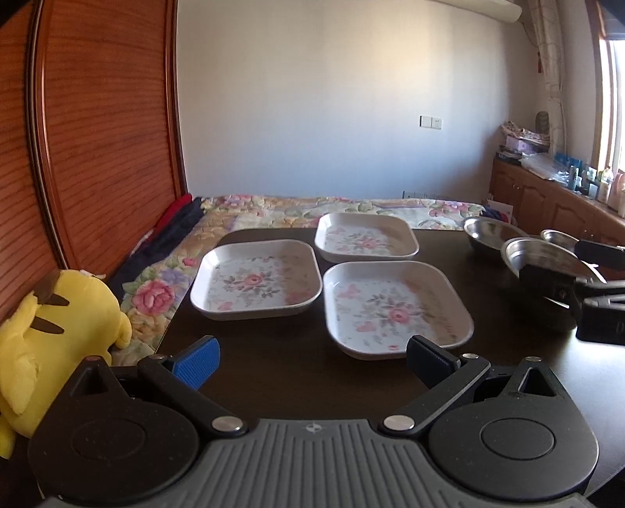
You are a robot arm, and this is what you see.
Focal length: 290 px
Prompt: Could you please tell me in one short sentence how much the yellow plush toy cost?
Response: I'm afraid the photo can't show what the plush toy cost.

Prompt: please estimate depth for the slatted wooden wardrobe @ x=98, y=137
Response: Around 0.601 metres.

Prompt: Need depth of the flowered bedspread @ x=313, y=207 from the camera.
Response: It's about 1.341 metres away.

Prompt: Is point x=138, y=349 farther from the camera than the dark table @ x=274, y=367?
Response: yes

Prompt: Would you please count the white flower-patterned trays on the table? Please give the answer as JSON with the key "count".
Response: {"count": 3}

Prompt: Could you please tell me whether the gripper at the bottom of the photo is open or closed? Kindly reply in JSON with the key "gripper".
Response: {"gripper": "open"}

